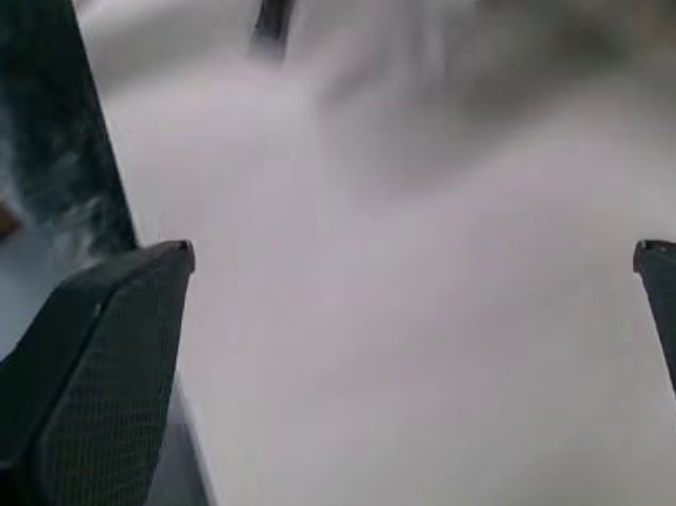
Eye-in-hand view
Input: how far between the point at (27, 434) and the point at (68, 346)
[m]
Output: 0.010 metres
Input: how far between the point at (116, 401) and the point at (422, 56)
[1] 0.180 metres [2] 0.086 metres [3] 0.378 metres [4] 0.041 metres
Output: 1
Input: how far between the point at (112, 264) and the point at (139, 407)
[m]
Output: 0.019 metres
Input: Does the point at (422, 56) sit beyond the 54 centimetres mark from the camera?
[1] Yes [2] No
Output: 2
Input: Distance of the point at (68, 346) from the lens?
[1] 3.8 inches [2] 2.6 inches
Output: 2
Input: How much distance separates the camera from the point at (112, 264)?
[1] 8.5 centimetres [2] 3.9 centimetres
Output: 1
